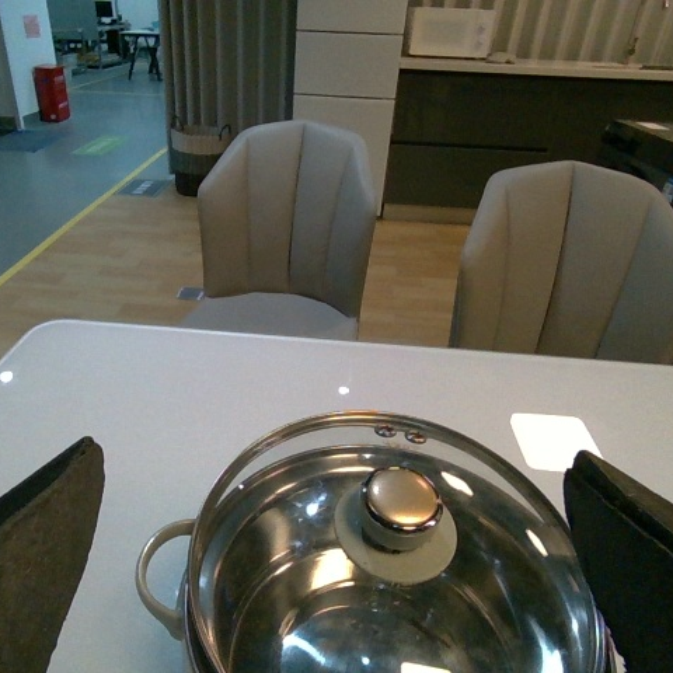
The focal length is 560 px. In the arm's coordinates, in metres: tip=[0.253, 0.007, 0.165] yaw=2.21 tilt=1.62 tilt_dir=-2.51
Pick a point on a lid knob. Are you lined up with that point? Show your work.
Lid knob: pixel (403, 506)
Where the gripper would land, going straight down: below the picture
Gap right in the picture ≈ 0.062 m
Gap up in the picture ≈ 0.147 m
Picture right, in the arm's axes = (cos(yaw), sin(yaw)) = (cos(2.21), sin(2.21)) = (-0.597, 0.803)
Picture up, in the arm's axes = (-sin(yaw), cos(yaw)) = (-0.803, -0.597)
Move = gap right × picture right + gap up × picture up = 0.062 × (-0.597, 0.803) + 0.147 × (-0.803, -0.597) = (-0.155, -0.038) m
New position = tip + move = (0.253, 0.007) + (-0.155, -0.038) = (0.098, -0.031) m
Length of the move = √((-0.155)² + (-0.038)²) = 0.160 m
Lined up (within 0.02 m)? 0.160 ≥ 0.02, so no
